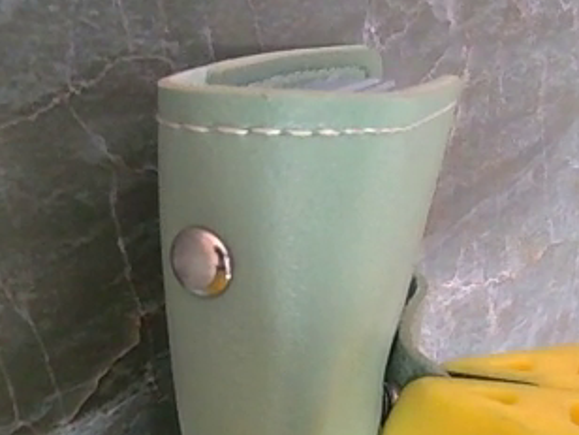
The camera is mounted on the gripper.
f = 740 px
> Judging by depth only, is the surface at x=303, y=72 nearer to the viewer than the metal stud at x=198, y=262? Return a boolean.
False
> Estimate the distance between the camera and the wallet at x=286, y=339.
0.075 m.
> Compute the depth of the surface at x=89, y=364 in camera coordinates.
0.104 m.
